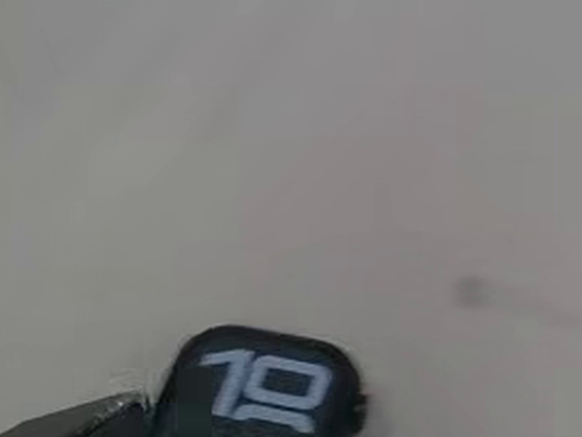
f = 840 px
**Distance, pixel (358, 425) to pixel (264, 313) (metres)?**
0.033 metres

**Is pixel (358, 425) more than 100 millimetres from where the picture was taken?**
yes

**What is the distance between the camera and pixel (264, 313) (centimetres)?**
16.7 centimetres

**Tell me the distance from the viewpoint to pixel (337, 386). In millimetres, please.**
143 millimetres

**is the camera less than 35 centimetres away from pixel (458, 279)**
yes

